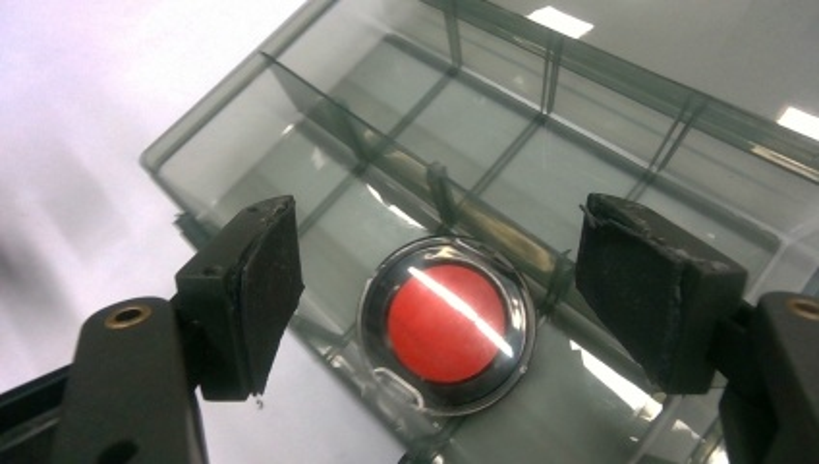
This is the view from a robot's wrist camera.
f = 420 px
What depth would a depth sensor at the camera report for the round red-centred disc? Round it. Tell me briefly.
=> The estimated depth of the round red-centred disc from the camera is 6 inches.
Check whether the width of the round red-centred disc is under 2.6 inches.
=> Yep
